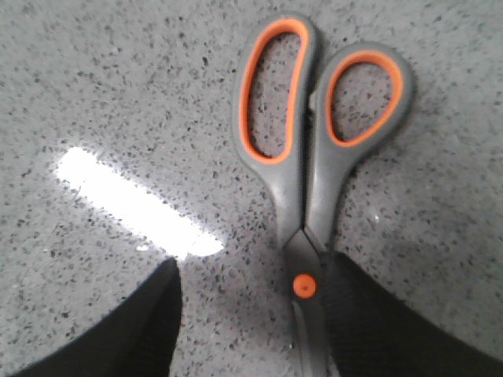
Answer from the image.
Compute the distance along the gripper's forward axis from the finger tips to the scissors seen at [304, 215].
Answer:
0.054 metres
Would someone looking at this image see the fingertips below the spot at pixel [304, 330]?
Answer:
no
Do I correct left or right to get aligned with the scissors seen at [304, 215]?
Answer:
right
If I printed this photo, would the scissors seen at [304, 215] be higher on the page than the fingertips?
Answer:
yes
